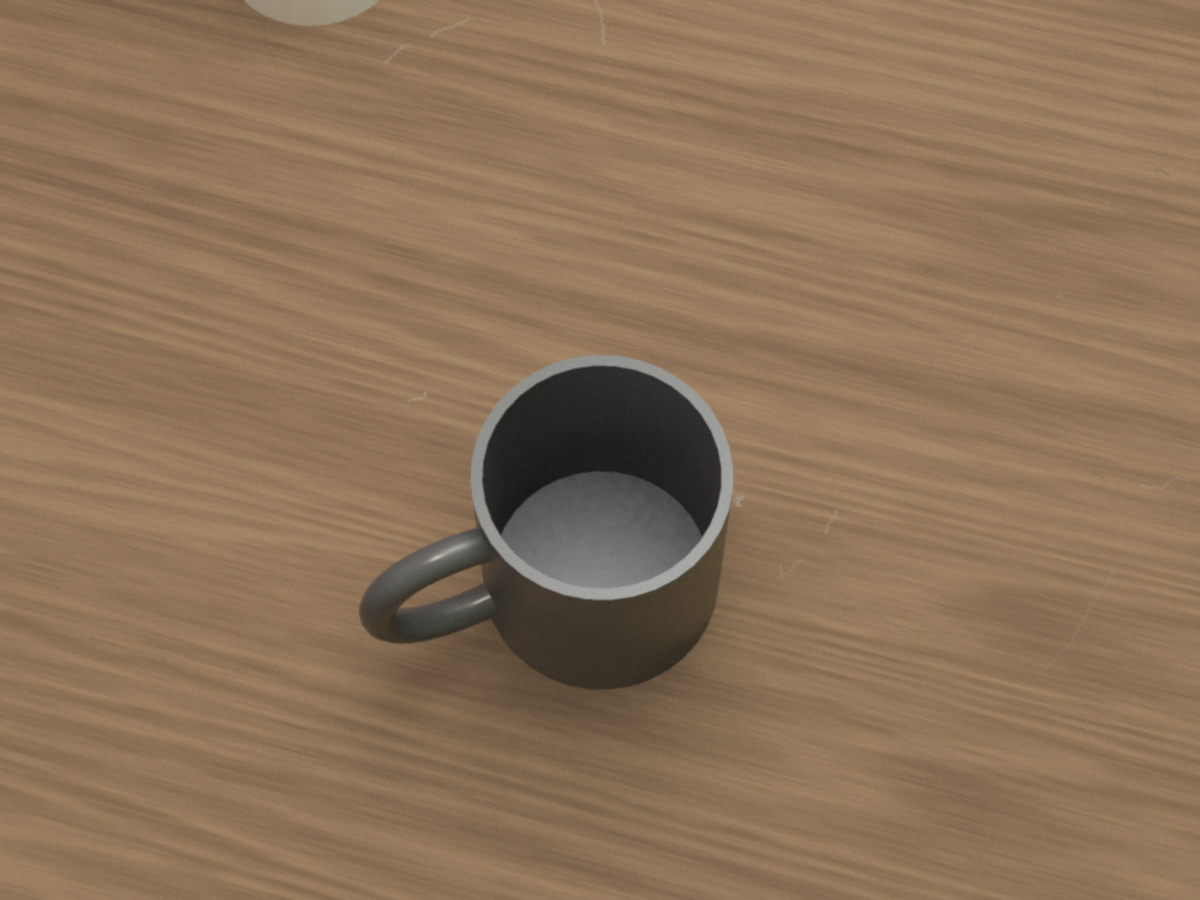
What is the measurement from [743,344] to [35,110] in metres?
0.235

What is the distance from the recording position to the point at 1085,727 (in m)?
0.701

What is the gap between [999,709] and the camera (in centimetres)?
70.3

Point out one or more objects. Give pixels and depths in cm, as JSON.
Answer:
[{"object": "mug", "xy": [582, 516], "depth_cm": 72.1}]

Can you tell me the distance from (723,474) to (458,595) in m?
0.093

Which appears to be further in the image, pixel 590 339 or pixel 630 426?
pixel 590 339

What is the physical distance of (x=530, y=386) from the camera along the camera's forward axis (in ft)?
2.141

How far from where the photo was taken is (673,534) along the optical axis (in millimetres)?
719

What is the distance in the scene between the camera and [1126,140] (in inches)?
30.41

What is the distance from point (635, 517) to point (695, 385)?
0.048m

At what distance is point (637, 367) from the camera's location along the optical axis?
0.655m

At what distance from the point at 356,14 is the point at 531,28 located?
0.056 m

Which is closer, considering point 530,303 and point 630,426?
point 630,426

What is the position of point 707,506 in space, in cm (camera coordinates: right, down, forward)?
(3.0, 1.6, 69.1)

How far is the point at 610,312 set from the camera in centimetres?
75.0

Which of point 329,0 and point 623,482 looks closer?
point 623,482

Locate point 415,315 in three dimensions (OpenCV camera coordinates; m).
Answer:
(-0.056, -0.041, 0.749)

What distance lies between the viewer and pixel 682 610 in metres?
0.663
